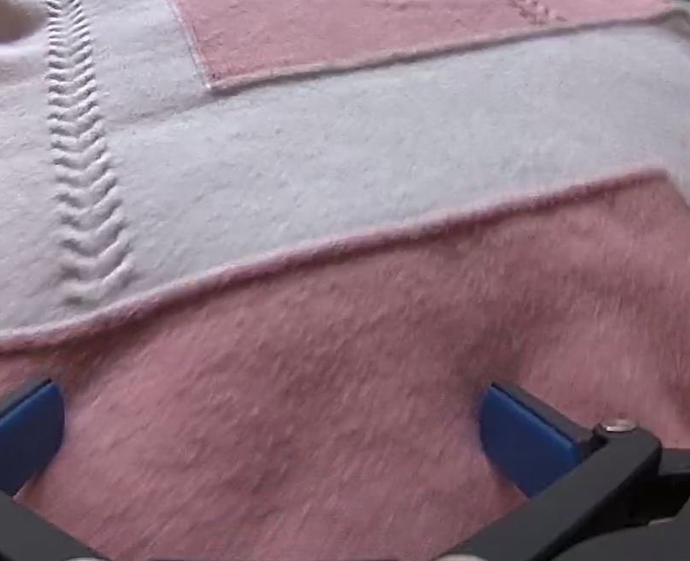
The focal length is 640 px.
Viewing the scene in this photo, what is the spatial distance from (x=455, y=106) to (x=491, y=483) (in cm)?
14.9

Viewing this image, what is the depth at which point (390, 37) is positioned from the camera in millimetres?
270

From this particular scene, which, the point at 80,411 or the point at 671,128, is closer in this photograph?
the point at 80,411

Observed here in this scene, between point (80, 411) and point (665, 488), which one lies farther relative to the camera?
point (80, 411)

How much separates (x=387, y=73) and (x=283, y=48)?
4.6cm

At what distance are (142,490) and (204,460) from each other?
1.5 centimetres

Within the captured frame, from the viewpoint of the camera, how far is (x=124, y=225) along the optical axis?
0.589ft

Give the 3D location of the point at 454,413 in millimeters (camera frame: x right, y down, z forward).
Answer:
(26, 32, 148)

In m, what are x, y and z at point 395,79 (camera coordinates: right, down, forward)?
(0.021, -0.080, 0.248)

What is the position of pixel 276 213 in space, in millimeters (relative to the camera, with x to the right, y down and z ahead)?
(-20, -20, 187)

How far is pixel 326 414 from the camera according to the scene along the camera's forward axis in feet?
0.474

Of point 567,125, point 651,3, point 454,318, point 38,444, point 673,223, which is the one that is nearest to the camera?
point 38,444

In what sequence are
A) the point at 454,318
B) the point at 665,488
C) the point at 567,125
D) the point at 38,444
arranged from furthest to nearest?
the point at 567,125, the point at 454,318, the point at 38,444, the point at 665,488

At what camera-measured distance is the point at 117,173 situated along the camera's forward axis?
197 mm

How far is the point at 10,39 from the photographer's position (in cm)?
27.0

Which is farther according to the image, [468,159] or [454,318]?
[468,159]

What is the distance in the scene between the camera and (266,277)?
0.552 feet

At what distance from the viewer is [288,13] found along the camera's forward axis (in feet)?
0.921

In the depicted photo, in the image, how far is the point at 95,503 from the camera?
0.402 ft

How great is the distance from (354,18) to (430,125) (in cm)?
9.1

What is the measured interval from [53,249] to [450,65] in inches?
6.93

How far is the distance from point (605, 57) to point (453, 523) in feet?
0.765

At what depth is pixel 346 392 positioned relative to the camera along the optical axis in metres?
0.149
